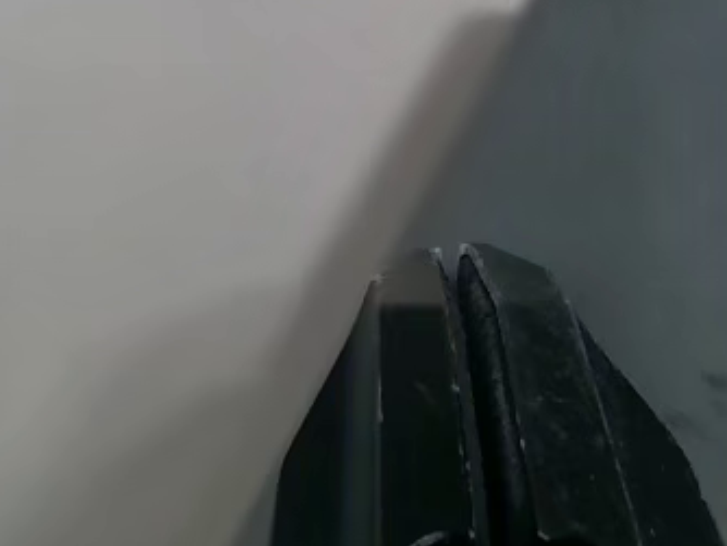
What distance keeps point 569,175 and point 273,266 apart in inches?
1.86

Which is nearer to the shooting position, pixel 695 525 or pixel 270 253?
pixel 695 525

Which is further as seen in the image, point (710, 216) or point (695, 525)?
point (710, 216)

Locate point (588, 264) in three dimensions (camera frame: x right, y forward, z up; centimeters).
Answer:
(3.0, 11.4, 0.1)

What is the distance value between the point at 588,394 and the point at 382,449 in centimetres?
1.7

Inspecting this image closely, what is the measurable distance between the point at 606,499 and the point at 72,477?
0.083 meters

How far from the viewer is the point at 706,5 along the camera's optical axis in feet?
0.406

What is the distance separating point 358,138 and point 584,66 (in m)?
0.038

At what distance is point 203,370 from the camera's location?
0.128 meters

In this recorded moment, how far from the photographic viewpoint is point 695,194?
11.6 centimetres

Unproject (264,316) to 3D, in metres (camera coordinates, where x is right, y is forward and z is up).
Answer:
(-0.015, 0.132, -0.006)

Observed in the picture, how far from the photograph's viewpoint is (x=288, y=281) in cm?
13.4

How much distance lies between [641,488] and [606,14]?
0.087m

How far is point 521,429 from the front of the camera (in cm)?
6.5

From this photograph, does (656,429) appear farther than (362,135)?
No

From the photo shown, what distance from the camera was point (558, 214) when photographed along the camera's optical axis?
4.62 inches

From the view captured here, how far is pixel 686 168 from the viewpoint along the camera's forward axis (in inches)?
4.62

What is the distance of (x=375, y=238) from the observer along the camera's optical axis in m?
0.135

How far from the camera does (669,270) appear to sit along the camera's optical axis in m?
0.112

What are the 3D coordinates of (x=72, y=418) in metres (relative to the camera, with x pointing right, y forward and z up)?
(-0.041, 0.124, -0.021)
